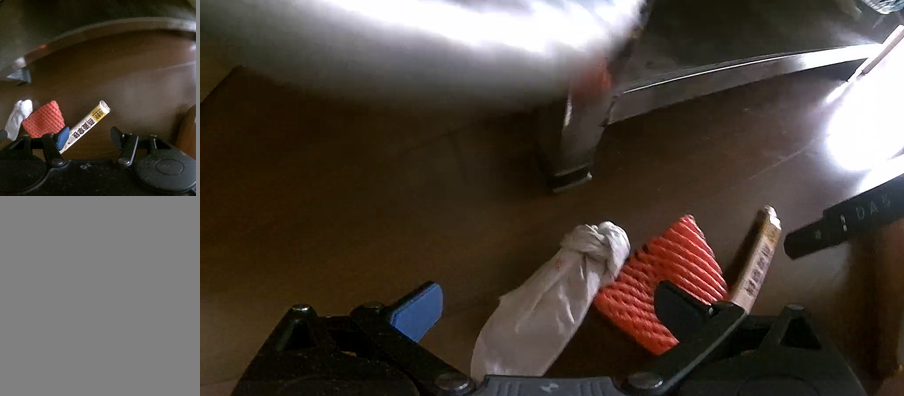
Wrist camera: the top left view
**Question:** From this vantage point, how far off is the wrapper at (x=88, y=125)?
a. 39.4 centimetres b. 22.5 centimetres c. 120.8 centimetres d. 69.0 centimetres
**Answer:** b

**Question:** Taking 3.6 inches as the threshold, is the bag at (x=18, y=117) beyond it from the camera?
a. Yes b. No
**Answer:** a

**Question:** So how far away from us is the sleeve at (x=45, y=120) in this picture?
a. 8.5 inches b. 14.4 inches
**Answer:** a

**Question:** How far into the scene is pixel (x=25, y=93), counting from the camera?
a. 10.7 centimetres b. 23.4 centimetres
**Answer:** b

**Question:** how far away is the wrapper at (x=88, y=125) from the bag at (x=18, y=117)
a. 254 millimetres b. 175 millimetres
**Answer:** b

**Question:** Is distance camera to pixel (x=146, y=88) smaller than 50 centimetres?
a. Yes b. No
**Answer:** a

